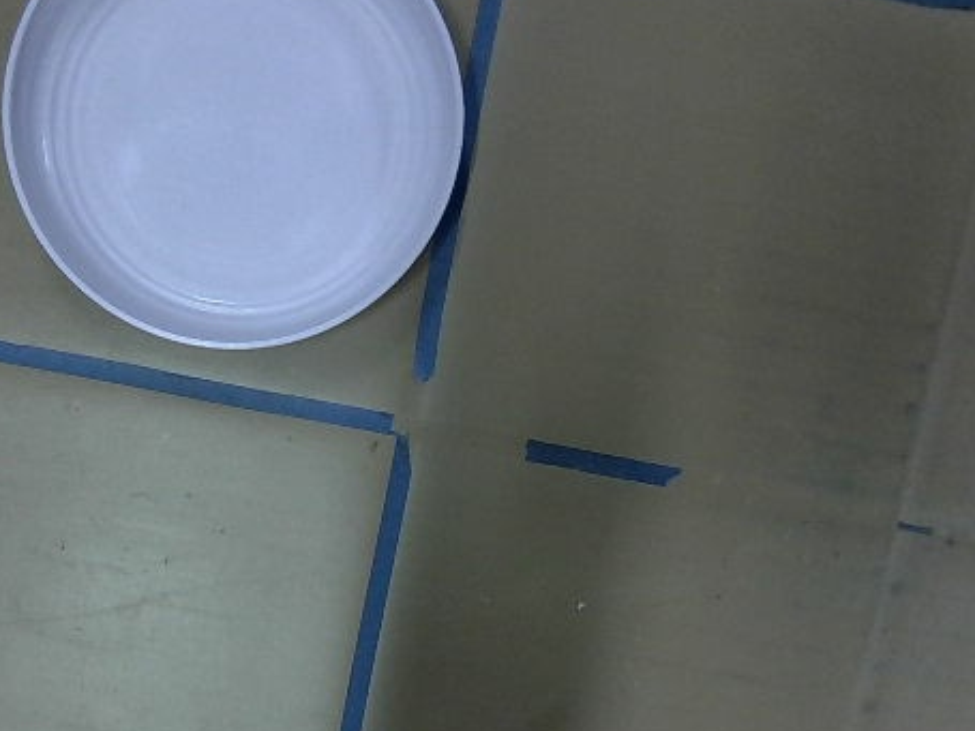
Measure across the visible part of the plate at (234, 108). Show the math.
True span ≈ 19.9 cm
Edges: (5, 142), (459, 142)
Apparent span = 459 - 5 = 454 px
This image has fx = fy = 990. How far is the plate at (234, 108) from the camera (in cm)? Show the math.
Depth = focal length × true span / apparent span = 990 × 19.9 / 454 = 43.4 cm
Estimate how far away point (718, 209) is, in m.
0.46
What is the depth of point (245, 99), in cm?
44.9
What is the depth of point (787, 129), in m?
0.46
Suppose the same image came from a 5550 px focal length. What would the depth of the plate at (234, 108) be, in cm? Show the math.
Depth = focal length × true span / apparent span = 5550 × 19.9 / 454 = 243.3 cm
